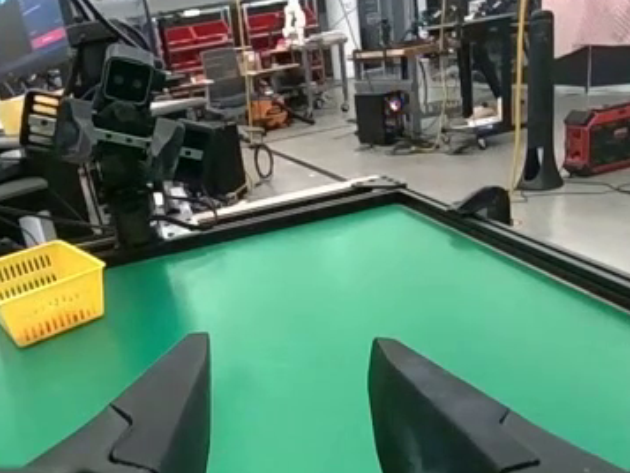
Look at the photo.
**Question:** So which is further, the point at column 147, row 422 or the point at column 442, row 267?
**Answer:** The point at column 442, row 267.

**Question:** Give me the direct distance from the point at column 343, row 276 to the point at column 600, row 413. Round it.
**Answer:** Close to 30 cm.

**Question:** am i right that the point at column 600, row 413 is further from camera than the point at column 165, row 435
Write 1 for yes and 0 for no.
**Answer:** 1

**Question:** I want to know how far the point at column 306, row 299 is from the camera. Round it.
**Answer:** 57 cm from the camera.

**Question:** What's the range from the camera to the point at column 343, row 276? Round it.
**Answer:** I'd estimate 62 cm.

